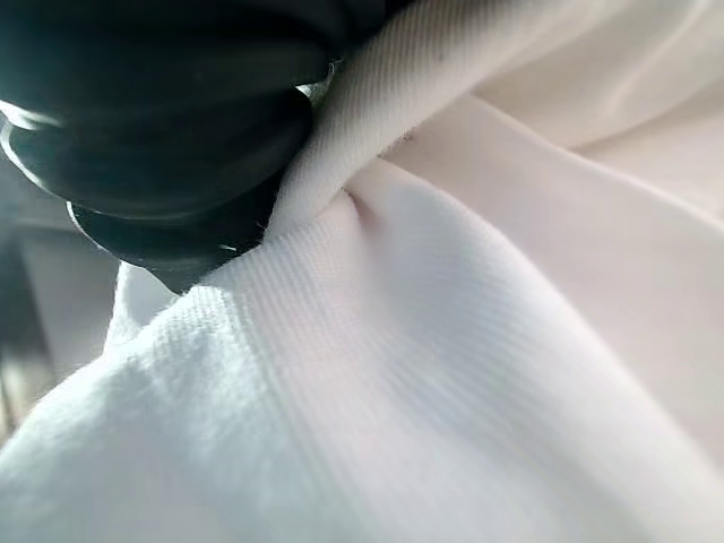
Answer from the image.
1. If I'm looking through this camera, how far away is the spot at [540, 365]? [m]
~0.060 m
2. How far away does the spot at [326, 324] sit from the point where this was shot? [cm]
~6.0 cm
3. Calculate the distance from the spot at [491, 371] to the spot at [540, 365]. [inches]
~0.3 in
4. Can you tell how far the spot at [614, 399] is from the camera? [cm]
~6.3 cm
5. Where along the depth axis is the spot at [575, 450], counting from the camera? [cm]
~5.7 cm
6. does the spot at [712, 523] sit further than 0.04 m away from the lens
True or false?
true
